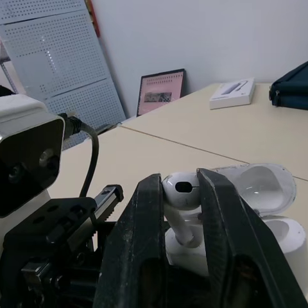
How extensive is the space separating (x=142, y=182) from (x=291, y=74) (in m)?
0.602

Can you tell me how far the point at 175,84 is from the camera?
107.4 centimetres

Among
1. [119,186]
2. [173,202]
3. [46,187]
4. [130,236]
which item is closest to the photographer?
[130,236]

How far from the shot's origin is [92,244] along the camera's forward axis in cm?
13.6

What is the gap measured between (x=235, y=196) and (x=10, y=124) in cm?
9.0

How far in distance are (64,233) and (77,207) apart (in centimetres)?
2.1

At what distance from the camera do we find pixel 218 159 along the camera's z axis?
0.423 meters

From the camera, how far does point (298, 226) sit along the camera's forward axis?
0.087 meters

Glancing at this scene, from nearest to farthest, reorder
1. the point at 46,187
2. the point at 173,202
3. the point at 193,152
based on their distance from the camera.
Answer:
1. the point at 173,202
2. the point at 46,187
3. the point at 193,152

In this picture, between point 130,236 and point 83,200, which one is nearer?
point 130,236

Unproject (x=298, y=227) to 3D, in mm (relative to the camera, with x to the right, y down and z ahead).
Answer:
(51, 26, 86)

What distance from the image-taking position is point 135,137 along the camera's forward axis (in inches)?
24.77

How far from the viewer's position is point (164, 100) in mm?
1145

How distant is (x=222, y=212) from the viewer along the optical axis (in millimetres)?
68

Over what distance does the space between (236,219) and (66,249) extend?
3.28 inches

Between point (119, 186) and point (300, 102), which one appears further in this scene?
point (300, 102)

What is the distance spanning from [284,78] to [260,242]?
588 millimetres

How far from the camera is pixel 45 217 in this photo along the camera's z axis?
0.414 ft

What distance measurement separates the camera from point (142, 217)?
69 mm

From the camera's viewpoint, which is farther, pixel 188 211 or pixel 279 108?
pixel 279 108

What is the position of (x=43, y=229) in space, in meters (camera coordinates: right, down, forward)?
(-0.051, 0.035, 0.116)

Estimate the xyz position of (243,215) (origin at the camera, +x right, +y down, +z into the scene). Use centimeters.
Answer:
(2.4, 1.7, 6.7)

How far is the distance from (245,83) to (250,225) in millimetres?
728
